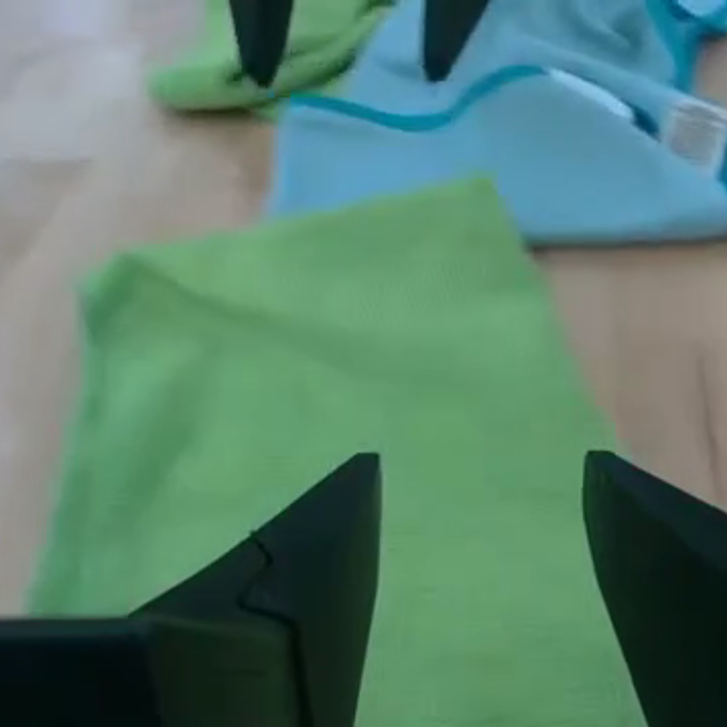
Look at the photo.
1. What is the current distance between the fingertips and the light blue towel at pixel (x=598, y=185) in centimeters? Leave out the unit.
18.0
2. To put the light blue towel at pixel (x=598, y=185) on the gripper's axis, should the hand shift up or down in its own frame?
up
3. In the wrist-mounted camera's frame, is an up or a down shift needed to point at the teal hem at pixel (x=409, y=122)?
up
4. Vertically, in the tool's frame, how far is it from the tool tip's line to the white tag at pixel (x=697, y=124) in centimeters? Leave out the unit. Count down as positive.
-5.9
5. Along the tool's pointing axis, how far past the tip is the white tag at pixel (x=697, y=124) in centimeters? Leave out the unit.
17.9
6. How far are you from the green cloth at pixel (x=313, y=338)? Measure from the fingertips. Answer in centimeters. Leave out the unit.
13.6
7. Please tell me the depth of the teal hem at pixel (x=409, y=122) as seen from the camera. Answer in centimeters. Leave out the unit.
29.5
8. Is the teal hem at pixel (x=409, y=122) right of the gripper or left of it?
left
